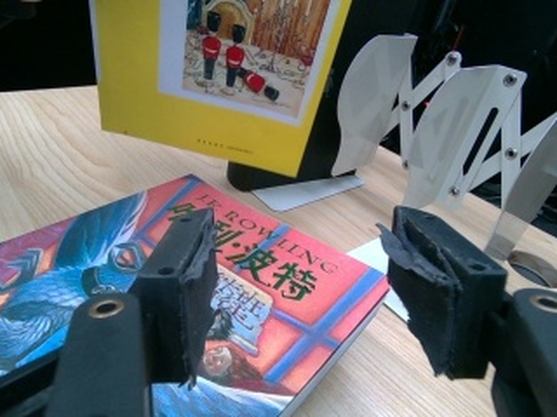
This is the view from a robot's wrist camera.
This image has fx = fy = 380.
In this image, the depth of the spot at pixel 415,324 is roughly 3.4 inches.
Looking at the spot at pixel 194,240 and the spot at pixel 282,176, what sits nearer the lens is the spot at pixel 194,240.
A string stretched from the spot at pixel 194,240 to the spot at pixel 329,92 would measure 11.1 inches.
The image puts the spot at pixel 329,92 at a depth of 13.2 inches.
